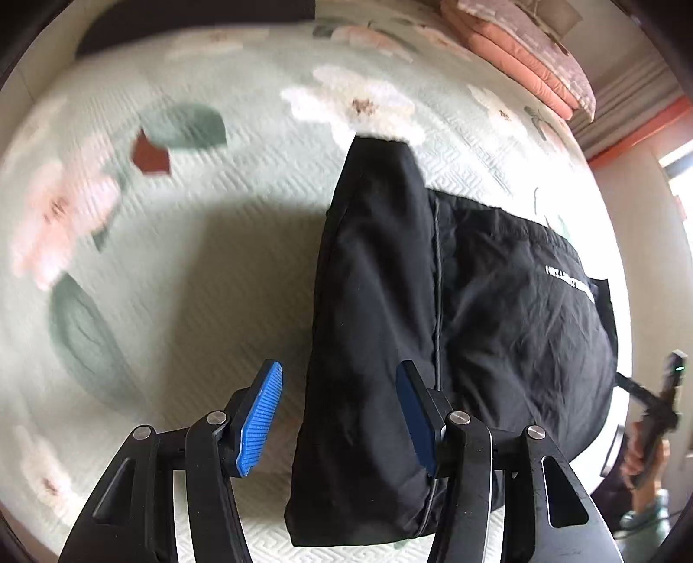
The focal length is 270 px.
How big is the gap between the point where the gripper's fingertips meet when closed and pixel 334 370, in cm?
2.8

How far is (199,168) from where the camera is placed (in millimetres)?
244

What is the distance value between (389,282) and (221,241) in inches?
6.49

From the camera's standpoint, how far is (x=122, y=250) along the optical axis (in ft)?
0.666

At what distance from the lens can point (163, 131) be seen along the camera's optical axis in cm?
23.7

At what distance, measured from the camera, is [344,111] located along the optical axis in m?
0.311

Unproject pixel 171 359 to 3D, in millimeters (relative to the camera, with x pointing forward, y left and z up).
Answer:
(201, 155, -61)

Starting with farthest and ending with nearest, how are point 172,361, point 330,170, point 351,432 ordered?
1. point 330,170
2. point 172,361
3. point 351,432

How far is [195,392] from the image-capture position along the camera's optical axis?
202mm

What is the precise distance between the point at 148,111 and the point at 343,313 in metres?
0.392

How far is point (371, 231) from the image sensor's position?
180 millimetres

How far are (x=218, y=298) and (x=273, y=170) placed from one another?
0.499ft

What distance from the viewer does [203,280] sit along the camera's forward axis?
224 mm

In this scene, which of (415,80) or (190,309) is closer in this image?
(190,309)

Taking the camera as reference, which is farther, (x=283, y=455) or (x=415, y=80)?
(x=415, y=80)

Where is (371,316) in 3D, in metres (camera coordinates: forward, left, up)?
(0.166, -0.020, -0.015)

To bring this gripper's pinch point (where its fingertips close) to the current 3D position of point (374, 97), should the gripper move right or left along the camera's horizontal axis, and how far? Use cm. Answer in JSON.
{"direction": "right", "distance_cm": 5.4}

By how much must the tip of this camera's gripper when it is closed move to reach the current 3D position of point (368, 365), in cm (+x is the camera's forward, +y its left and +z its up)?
(2.6, -1.7, -0.9)

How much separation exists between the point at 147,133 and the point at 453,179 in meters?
0.436

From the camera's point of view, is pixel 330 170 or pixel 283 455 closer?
pixel 283 455

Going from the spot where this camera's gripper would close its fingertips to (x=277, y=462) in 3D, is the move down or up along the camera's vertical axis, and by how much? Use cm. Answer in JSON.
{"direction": "down", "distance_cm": 12.4}

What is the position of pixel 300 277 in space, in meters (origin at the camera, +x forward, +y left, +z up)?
(0.251, 0.038, 0.014)

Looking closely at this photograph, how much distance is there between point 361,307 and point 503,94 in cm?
78.7

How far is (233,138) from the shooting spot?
0.855ft

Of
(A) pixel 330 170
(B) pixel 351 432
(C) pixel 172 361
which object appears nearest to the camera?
(B) pixel 351 432

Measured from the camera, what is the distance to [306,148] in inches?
11.16

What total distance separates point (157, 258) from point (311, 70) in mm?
364
